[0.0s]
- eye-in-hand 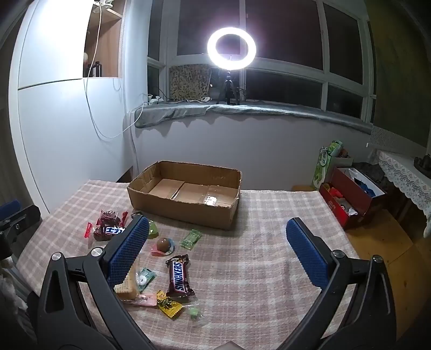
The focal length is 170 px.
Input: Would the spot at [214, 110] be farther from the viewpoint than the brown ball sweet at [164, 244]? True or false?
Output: True
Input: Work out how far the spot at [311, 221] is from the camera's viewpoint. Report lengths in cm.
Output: About 33.8 cm
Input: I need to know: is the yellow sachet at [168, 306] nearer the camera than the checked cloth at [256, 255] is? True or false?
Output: True
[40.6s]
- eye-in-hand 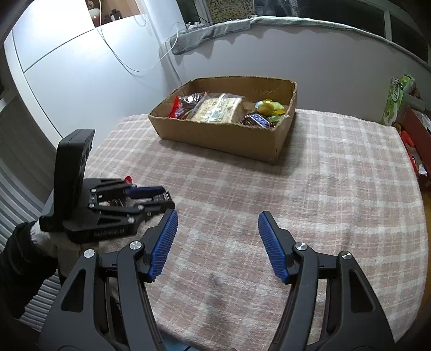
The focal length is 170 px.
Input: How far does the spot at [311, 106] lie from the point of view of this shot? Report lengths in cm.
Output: About 63.3 cm
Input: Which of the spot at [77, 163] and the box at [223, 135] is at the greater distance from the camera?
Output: The box at [223, 135]
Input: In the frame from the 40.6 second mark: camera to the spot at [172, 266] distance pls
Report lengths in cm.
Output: About 17.1 cm
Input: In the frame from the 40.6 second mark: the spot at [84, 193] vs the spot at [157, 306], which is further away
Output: The spot at [84, 193]
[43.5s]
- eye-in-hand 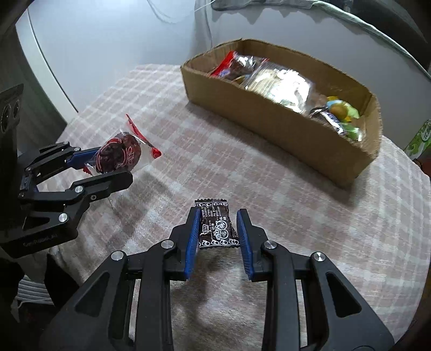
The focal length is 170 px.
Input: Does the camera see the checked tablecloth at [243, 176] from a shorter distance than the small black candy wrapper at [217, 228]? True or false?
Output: False
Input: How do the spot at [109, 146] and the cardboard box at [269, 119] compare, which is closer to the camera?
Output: The spot at [109, 146]
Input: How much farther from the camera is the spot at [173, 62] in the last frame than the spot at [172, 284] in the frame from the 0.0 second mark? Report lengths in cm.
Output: 33.0 cm
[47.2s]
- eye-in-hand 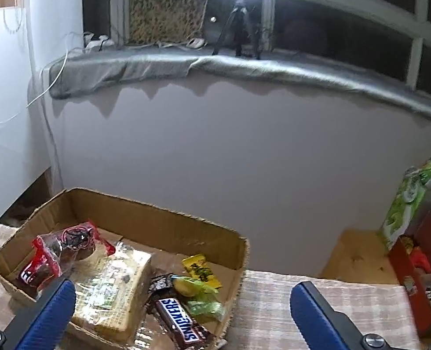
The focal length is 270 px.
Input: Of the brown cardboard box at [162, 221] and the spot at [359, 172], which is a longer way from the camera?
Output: The spot at [359, 172]
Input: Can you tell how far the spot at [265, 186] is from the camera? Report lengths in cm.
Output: About 74.3 cm
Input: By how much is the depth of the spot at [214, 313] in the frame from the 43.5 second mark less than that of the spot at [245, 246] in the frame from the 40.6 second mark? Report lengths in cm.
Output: 6.5 cm
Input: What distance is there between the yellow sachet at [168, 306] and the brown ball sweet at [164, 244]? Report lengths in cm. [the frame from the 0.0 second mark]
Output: About 12.3 cm
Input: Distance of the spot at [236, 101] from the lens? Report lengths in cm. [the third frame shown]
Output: About 16.9 cm
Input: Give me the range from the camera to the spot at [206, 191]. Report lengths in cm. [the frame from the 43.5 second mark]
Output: About 16.4 cm
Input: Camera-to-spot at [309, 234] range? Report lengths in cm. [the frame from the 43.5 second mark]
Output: About 13.1 cm
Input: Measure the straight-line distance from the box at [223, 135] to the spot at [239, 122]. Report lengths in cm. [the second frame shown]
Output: About 7.2 cm
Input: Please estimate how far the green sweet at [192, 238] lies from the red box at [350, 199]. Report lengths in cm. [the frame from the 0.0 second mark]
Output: About 76.9 cm
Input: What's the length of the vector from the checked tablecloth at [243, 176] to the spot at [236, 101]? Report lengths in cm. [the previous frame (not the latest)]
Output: About 8.1 cm
